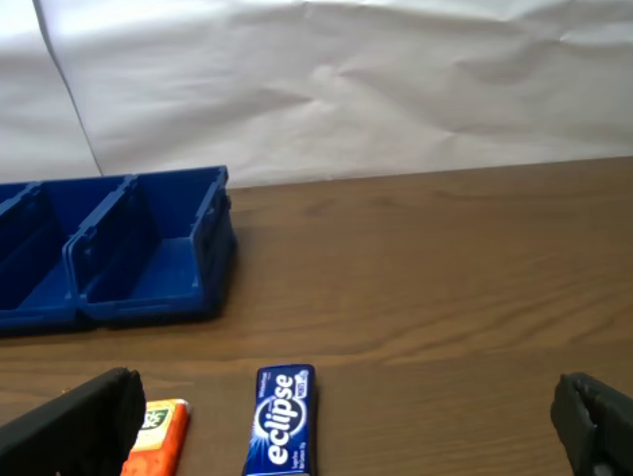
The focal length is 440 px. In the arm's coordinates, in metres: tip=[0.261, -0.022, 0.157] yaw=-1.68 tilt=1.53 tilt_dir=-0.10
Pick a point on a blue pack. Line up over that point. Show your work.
Blue pack: pixel (283, 421)
Where the gripper would land: below the picture
Error right in the picture ≈ -0.050 m
Error up in the picture ≈ 0.092 m
Picture right, in the arm's axes = (cos(yaw), sin(yaw)) = (cos(-1.68), sin(-1.68)) = (-0.109, -0.994)
Picture up, in the arm's axes = (-sin(yaw), cos(yaw)) = (0.994, -0.109)
Move = error right · picture right + error up · picture up = -0.050 · (-0.109, -0.994) + 0.092 · (0.994, -0.109) = (0.097, 0.040) m
Goal = tip + move = (0.261, -0.022) + (0.097, 0.040) = (0.358, 0.018) m
Length of the move = √(0.097² + 0.040²) = 0.105 m
Already lined up (within 0.02 m)? 0.105 ≥ 0.02, so no
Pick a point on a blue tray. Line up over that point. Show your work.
Blue tray: pixel (85, 254)
Where the gripper would land: below the picture
Error right in the picture ≈ -0.228 m
Error up in the picture ≈ 0.223 m
Picture right, in the arm's axes = (cos(yaw), sin(yaw)) = (cos(-1.68), sin(-1.68)) = (-0.109, -0.994)
Picture up, in the arm's axes = (-sin(yaw), cos(yaw)) = (0.994, -0.109)
Move = error right · picture right + error up · picture up = -0.228 · (-0.109, -0.994) + 0.223 · (0.994, -0.109) = (0.247, 0.202) m
Goal = tip + move = (0.261, -0.022) + (0.247, 0.202) = (0.508, 0.180) m
Length of the move = √(0.247² + 0.202²) = 0.319 m
Already lined up (within 0.02 m)? 0.319 ≥ 0.02, so no
